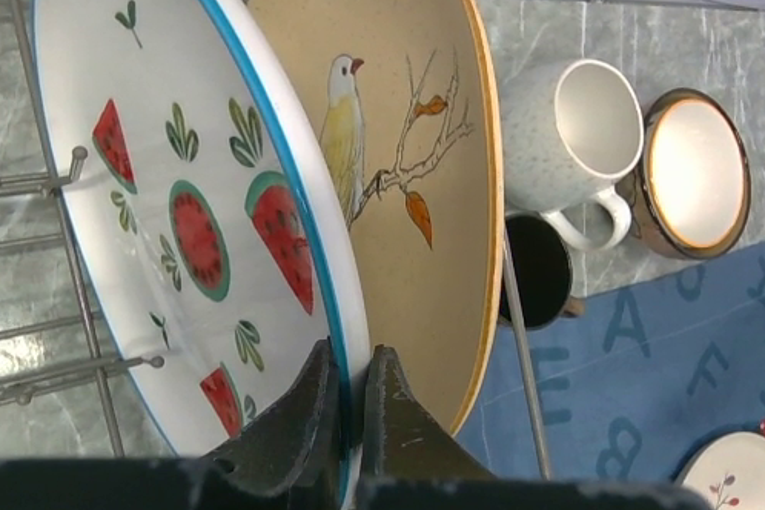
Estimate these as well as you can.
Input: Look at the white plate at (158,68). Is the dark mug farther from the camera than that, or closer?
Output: farther
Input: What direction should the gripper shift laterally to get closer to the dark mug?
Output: right
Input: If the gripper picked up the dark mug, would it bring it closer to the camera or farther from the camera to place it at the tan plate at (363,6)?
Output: closer
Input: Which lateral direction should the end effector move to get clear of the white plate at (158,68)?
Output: right
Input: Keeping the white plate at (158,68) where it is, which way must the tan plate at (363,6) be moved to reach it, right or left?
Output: left
